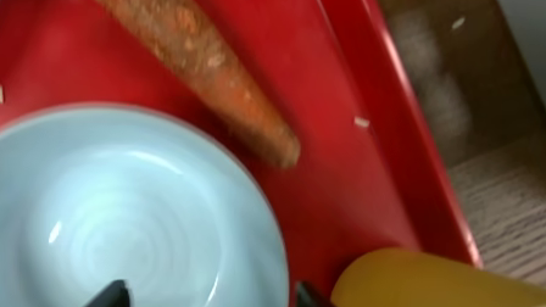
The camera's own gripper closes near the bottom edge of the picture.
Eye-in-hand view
- distance from fingertips to the plate at <101, 196>: 8.5 cm.
